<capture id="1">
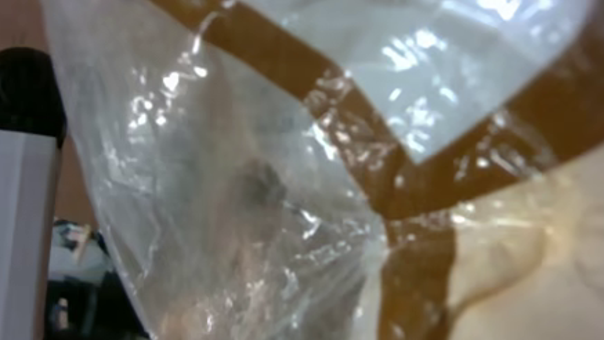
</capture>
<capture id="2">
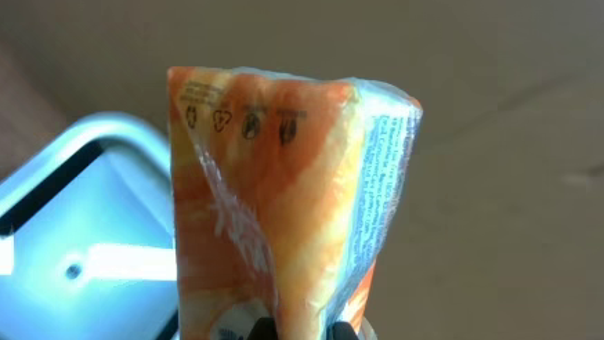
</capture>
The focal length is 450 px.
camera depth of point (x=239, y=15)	20.9 cm
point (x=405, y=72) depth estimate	19.4 cm
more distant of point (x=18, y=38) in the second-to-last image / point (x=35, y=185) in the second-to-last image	Point (x=18, y=38) in the second-to-last image
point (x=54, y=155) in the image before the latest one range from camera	36.8 cm
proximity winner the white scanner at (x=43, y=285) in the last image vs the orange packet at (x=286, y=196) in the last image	The orange packet
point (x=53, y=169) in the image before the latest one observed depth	36.8 cm
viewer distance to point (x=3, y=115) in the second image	23.2 cm
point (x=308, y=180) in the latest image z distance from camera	6.9 cm
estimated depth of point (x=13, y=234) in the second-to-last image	35.3 cm
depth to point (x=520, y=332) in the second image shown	23.6 cm
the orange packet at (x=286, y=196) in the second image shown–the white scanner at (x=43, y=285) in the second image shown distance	11.4 cm
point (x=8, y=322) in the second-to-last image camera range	35.1 cm
